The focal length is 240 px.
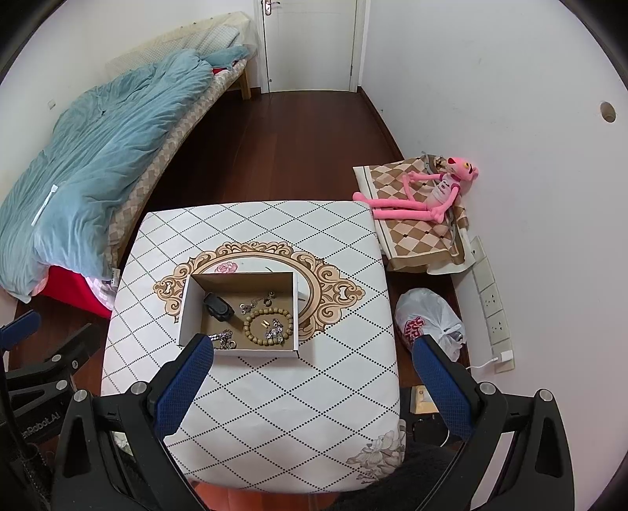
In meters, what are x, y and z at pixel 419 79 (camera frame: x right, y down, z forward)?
(0.516, -0.908, 0.819)

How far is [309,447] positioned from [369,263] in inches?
13.44

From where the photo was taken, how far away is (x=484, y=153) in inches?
21.78

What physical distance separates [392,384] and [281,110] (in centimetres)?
200.0

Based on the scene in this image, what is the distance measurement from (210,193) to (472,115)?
4.080ft

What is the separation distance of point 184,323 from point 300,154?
1.264 metres

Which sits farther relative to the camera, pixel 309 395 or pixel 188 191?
pixel 188 191

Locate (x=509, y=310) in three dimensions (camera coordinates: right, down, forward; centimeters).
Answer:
(55.8, 12.1, 50.9)

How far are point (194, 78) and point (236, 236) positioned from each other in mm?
1060

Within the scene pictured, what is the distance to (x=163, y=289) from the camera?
0.418 metres

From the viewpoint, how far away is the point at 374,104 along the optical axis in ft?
5.146

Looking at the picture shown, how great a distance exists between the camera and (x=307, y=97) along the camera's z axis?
1.819m

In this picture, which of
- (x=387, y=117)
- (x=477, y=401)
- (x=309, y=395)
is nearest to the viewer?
(x=477, y=401)

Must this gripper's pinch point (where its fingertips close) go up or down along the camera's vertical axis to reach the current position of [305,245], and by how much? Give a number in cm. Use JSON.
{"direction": "up", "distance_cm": 8.0}

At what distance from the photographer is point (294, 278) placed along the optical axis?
1.169 feet

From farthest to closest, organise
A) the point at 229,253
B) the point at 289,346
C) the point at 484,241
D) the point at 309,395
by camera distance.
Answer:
the point at 484,241, the point at 229,253, the point at 289,346, the point at 309,395

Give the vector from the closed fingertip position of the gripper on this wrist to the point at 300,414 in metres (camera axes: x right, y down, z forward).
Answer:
(-0.019, 0.188, 0.193)

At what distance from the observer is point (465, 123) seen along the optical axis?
1.994 feet

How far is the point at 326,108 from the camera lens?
168.1 cm

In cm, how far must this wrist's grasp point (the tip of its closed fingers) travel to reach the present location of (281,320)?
27.7

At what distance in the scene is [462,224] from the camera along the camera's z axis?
28.11 inches

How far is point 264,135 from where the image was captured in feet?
4.769

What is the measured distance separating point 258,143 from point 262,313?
135.7 cm

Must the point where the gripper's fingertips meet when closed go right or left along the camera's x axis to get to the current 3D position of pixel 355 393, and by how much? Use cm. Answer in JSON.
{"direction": "right", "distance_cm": 6.6}

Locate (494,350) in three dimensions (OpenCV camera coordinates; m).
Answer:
(0.554, 0.251, 0.551)

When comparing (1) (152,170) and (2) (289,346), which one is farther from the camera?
(1) (152,170)

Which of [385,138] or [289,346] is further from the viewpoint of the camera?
[385,138]
